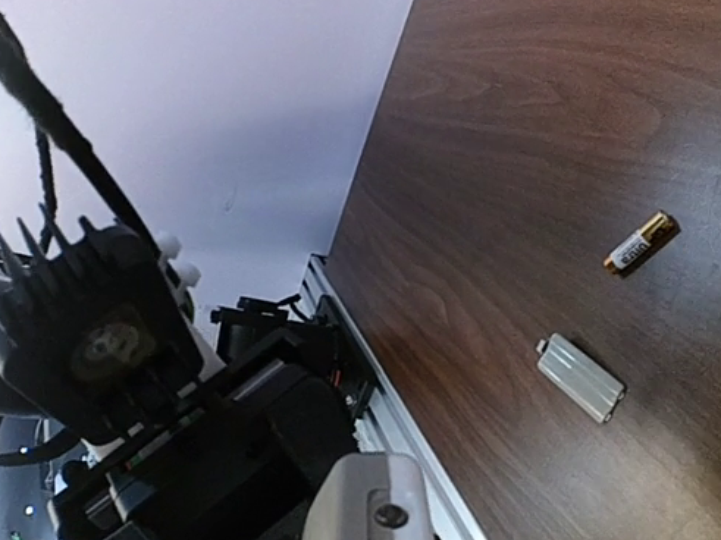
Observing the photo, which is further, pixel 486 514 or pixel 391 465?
pixel 486 514

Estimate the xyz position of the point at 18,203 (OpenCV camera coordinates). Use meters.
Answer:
(-0.478, -0.099, 0.581)

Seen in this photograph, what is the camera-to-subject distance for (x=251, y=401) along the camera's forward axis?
138mm

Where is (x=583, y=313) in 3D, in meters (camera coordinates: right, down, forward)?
(0.125, 0.023, 0.259)

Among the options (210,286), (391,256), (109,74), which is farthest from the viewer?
(210,286)

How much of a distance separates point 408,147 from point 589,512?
0.392 m

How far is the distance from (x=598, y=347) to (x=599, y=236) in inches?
2.43

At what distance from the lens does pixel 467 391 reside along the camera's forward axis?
34.2 centimetres

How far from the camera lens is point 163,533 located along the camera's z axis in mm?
117

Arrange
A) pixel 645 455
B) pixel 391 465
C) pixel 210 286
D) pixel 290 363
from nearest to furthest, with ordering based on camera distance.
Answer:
1. pixel 391 465
2. pixel 290 363
3. pixel 645 455
4. pixel 210 286

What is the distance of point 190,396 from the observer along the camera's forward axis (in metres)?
0.142

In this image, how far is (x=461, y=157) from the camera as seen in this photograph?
412 millimetres

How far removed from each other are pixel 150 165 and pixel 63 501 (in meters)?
0.578

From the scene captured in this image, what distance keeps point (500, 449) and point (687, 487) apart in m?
0.136

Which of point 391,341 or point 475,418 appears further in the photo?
point 391,341

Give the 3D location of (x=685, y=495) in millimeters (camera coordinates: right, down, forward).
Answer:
(146, 98, 173)

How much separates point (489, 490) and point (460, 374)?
0.091m

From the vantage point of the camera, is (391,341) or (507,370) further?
(391,341)

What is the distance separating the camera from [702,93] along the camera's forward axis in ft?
0.663

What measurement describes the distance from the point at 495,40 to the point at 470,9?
0.260 feet

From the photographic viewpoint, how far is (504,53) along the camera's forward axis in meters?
0.376

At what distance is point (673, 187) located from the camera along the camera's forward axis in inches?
8.48

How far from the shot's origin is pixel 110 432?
3.88 inches
